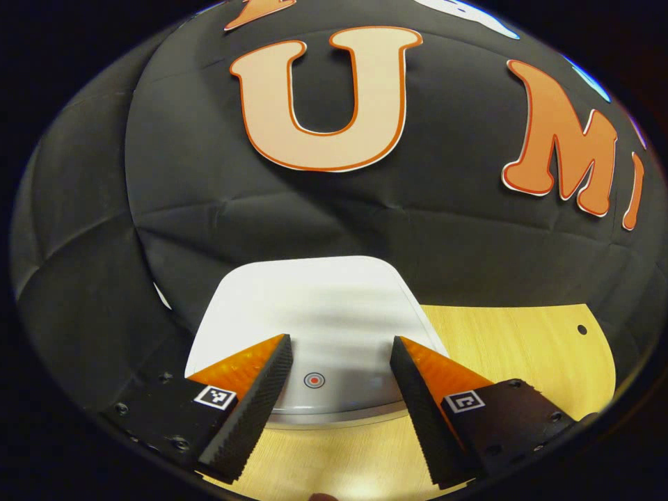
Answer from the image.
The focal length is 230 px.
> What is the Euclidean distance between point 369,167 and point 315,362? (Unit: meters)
0.322
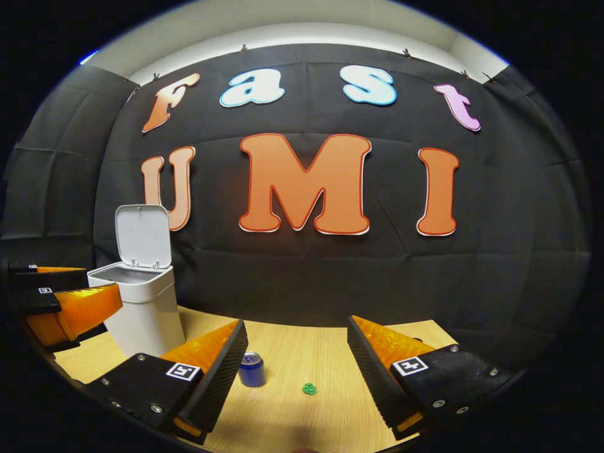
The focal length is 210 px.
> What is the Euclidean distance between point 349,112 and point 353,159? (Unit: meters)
0.187
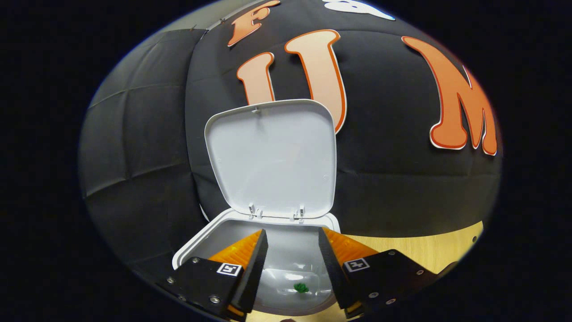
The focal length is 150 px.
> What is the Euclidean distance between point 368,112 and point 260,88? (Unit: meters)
0.282
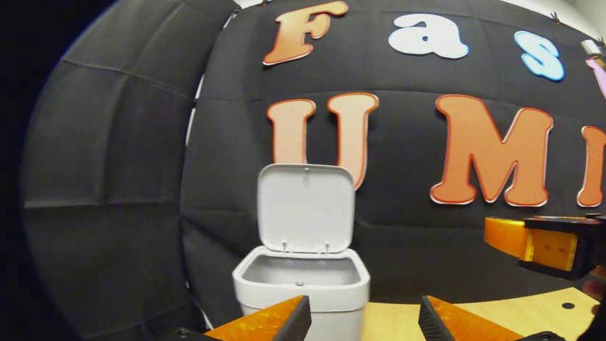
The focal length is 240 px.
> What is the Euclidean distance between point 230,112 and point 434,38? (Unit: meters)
0.727
